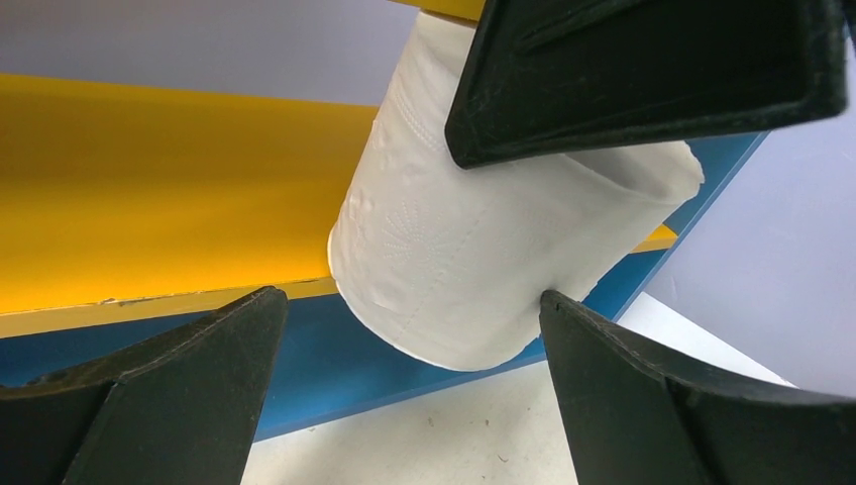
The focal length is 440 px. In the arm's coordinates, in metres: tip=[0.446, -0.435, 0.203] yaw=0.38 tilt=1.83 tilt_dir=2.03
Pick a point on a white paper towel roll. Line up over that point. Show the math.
White paper towel roll: pixel (455, 241)
Spot straight below the gripper: (410, 297)
Error right in the image ≈ 0.006 m
Error up in the image ≈ -0.004 m
Image right, in the arm's axes = (cos(yaw), sin(yaw)) = (cos(0.38), sin(0.38)) = (0.929, 0.371)
Image up, in the arm's axes = (-sin(yaw), cos(yaw)) = (-0.371, 0.929)
Move = error right × image right + error up × image up = 0.006 × (0.929, 0.371) + (-0.004) × (-0.371, 0.929) = (0.007, -0.001) m
Target = tip + move = (0.446, -0.435) + (0.007, -0.001) = (0.453, -0.436) m
Distance to move = √(0.007² + (-0.001)²) = 0.007 m
Already lined up (within 0.02 m)? 0.007 < 0.02, so yes
